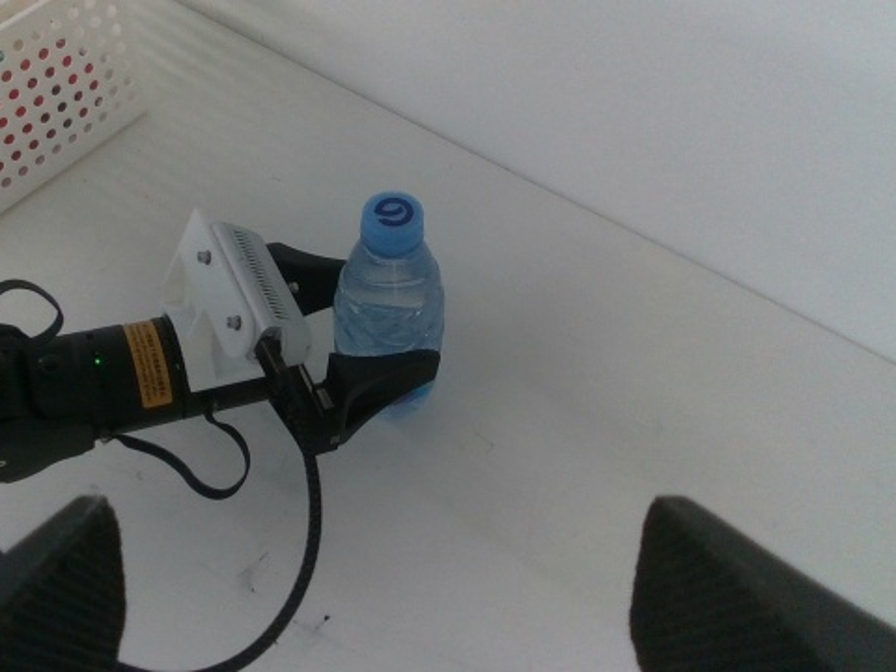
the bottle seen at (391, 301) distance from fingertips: 33.9 cm
